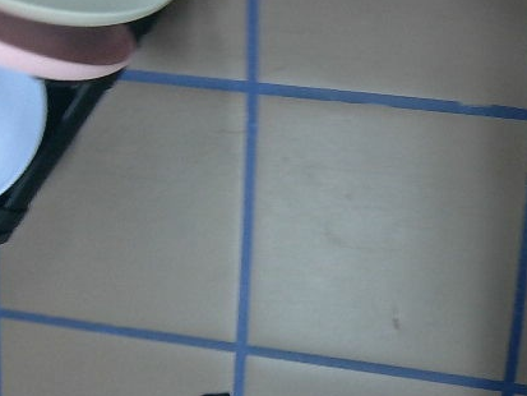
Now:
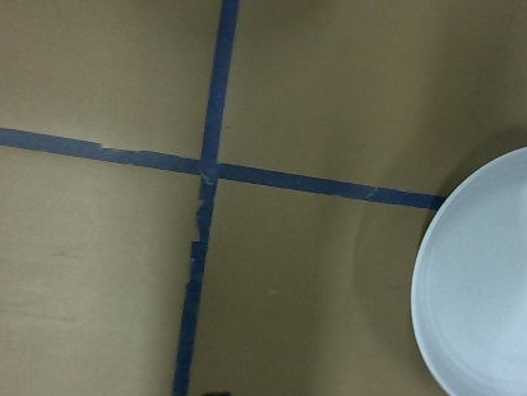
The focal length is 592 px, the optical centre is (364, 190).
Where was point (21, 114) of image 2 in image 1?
[406, 86]
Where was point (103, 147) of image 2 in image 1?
[461, 104]
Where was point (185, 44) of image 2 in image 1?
[518, 22]
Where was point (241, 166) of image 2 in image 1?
out of view
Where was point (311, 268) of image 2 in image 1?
out of view
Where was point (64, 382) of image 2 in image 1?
[437, 278]
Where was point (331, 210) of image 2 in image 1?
out of view
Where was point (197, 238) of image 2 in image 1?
out of view
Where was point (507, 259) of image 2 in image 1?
out of view
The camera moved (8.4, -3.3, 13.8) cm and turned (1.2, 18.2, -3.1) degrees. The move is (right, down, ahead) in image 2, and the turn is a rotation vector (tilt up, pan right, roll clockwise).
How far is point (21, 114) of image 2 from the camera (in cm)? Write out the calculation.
Match in image 1: (406, 86)
Lens distortion: small
Corrected for the turn = (406, 86) rotated by (-1.2, -18.2, 3.1) degrees = (221, 93)
Disparity in x = 221 - 21 = 200 px
Pixels from centre = 221 - 364 = -143 px
Depth = (focal length · move right - pixels from centre · move ahead) / disparity = (592 · 8.4 - (-143) · 13.8) / 200 = (4972.8 - (-1973.4)) / 200 = 6946.2 / 200 = 34.7 cm
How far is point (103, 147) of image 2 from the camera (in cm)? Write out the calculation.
Match in image 1: (461, 104)
Lens distortion: small
Corrected for the turn = (461, 104) rotated by (-1.2, -18.2, 3.1) degrees = (276, 117)
Disparity in x = 276 - 103 = 173 px
Pixels from centre = 276 - 364 = -88 px
Depth = (focal length · move right - pixels from centre · move ahead) / disparity = (592 · 8.4 - (-88) · 13.8) / 173 = (4972.8 - (-1214.4)) / 173 = 6187.2 / 173 = 35.8 cm
